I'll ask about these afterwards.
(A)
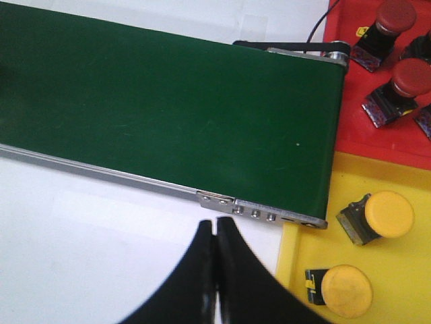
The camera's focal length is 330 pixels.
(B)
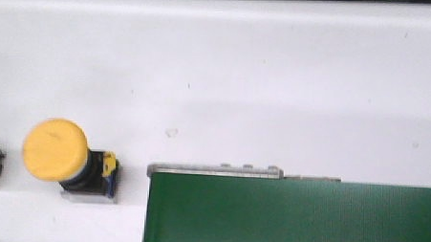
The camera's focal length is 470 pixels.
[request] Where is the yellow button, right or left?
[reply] left
